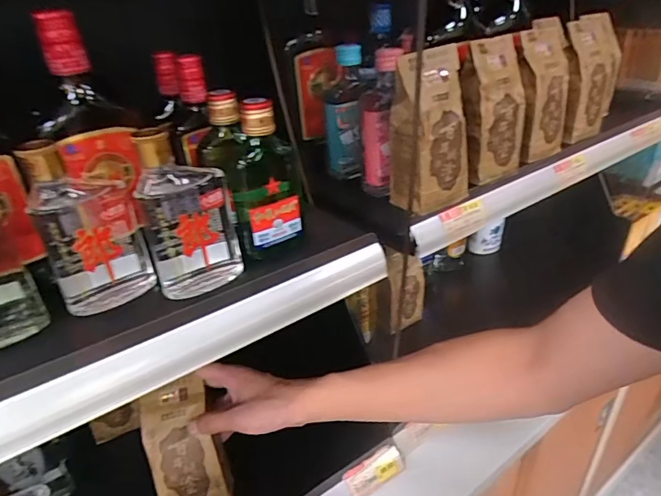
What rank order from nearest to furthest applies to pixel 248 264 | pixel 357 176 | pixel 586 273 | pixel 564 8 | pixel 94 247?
pixel 94 247 < pixel 248 264 < pixel 357 176 < pixel 564 8 < pixel 586 273

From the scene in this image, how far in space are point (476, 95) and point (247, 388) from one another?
39.6 centimetres

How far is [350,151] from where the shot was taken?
0.563 meters

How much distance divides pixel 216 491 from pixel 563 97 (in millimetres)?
612

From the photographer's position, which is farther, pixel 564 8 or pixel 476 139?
pixel 564 8

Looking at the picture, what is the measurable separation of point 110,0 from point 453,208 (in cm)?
48.6

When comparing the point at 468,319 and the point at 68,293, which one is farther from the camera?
the point at 468,319

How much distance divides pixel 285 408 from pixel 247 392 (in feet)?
0.141

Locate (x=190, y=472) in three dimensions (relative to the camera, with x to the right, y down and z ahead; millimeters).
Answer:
(-146, 233, 474)

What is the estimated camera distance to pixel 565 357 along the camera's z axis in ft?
1.185

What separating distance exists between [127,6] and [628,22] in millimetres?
753

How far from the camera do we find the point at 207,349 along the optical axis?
341mm

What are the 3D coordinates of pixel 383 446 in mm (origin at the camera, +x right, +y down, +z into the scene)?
(66, 249, 570)

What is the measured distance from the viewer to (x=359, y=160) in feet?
1.881

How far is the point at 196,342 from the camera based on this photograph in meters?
0.338

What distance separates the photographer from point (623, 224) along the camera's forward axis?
2.728ft

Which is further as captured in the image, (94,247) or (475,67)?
(475,67)

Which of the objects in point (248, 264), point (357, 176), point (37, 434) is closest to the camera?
point (37, 434)

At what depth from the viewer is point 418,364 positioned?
43.6 cm

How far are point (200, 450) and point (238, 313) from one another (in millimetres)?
216

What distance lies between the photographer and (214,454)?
485mm

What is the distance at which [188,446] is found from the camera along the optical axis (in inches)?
18.75

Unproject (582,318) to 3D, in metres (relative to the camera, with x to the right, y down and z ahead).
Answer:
(0.190, 0.053, 0.346)
